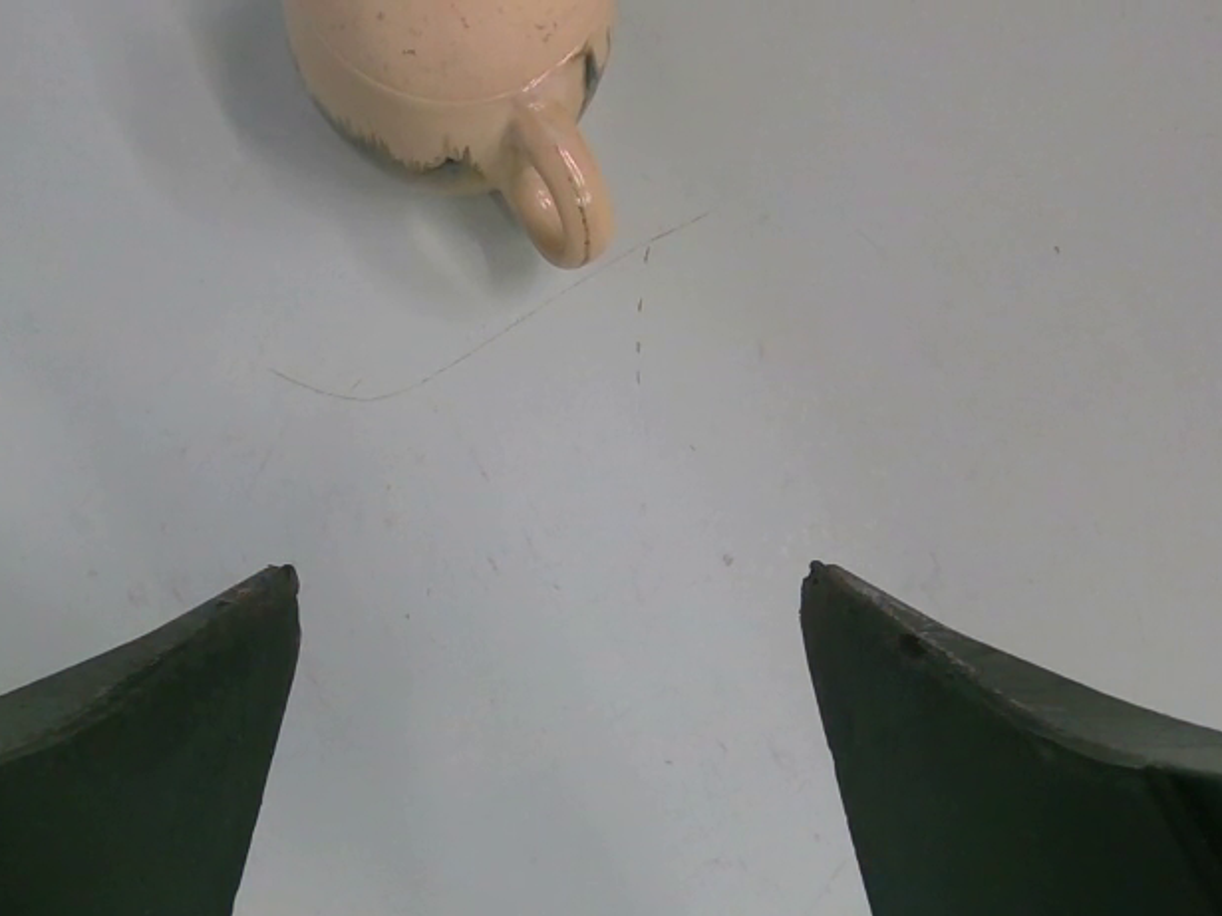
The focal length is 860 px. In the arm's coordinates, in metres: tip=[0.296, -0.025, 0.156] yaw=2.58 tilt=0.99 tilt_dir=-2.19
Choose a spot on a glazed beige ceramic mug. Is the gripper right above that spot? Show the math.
Glazed beige ceramic mug: at (452, 80)
Where the gripper would land: (522, 585)
Gap right in the image ≈ -0.022 m
Gap up in the image ≈ 0.138 m
Image right, in the arm's axes = (cos(yaw), sin(yaw)) = (cos(2.58), sin(2.58)) = (-0.846, 0.533)
Image up, in the arm's axes = (-sin(yaw), cos(yaw)) = (-0.533, -0.846)
Move = gap right × image right + gap up × image up = -0.022 × (-0.846, 0.533) + 0.138 × (-0.533, -0.846) = (-0.055, -0.128) m
Target = tip + move = (0.296, -0.025) + (-0.055, -0.128) = (0.241, -0.153) m
Length of the move = √((-0.055)² + (-0.128)²) = 0.139 m
Lined up (within 0.02 m)? 0.139 ≥ 0.02, so no
